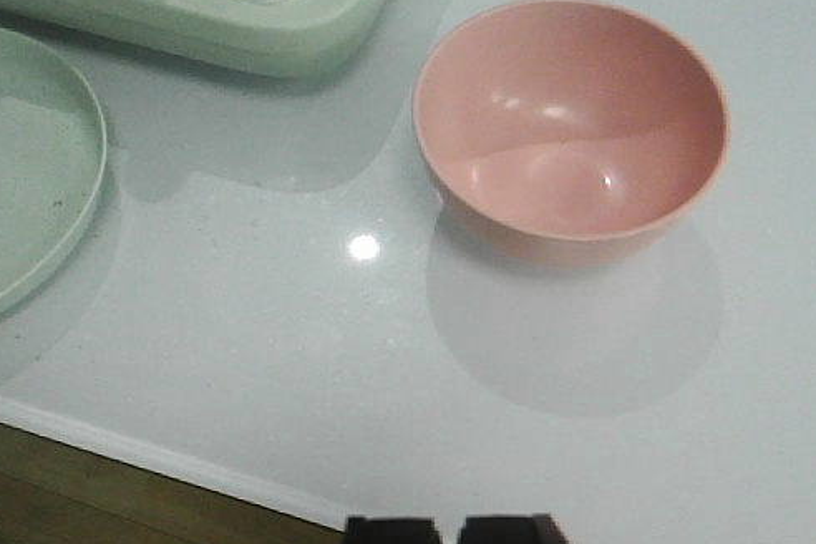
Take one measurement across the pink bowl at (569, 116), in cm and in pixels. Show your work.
Actual span ≈ 12.6 cm
Edge pixels: (434, 173), (714, 79)
Span in pixels = sqrt((714 - 434)^2 + (173 - 79)^2) = 295 px
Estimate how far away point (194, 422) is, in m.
0.34
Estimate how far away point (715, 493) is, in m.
0.34
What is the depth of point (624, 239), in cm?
32.4
